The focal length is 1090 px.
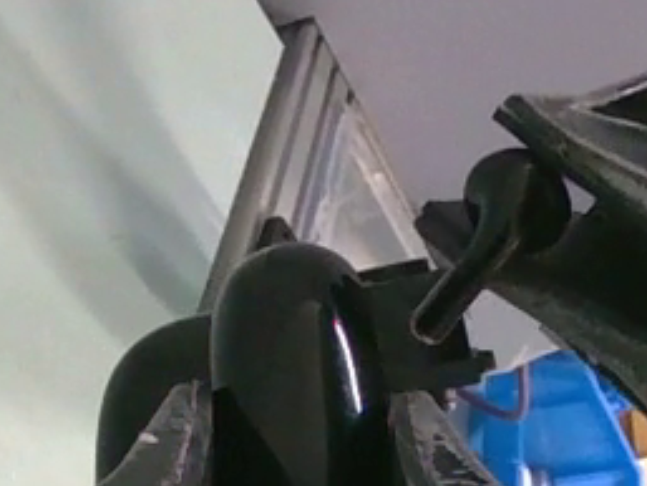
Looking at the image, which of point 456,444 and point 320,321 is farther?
point 320,321

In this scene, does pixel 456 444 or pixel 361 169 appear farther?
pixel 361 169

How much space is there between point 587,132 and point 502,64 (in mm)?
719

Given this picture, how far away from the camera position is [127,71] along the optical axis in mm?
632

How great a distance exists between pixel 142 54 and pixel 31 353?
22.0 cm

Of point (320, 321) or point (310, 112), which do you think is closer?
point (320, 321)

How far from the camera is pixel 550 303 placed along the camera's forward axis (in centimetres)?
18.0

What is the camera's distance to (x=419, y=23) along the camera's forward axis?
2.830 ft

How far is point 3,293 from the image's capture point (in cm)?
49.9

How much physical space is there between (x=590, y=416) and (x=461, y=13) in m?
0.428

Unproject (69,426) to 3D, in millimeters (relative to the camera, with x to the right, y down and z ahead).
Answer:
(-122, 89, 520)

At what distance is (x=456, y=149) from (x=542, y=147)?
787 millimetres

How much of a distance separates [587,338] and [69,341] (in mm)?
384

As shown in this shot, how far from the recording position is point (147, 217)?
621mm

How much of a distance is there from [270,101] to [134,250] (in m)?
0.236

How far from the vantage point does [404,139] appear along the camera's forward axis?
952 millimetres

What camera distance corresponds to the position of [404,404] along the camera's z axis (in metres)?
0.133

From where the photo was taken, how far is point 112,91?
2.013 ft

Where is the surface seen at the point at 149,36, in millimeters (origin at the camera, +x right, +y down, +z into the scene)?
(-106, -125, 664)

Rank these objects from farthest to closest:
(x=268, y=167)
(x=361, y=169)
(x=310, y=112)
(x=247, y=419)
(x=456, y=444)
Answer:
(x=361, y=169)
(x=310, y=112)
(x=268, y=167)
(x=247, y=419)
(x=456, y=444)

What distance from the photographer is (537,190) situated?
17.0 cm

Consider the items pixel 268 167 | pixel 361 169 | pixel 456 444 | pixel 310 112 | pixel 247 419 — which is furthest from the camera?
pixel 361 169

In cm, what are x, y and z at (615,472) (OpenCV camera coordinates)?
(29.3, 23.0, 108.0)
